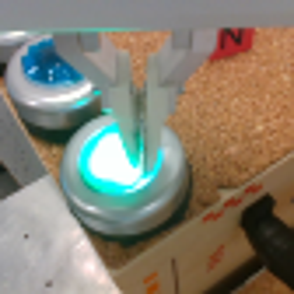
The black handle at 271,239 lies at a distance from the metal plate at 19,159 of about 140.7cm.
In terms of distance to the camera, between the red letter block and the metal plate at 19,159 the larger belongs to the metal plate.
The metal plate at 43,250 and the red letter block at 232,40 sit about 55.7cm from each other.
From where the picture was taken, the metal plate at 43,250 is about 68.1cm away.
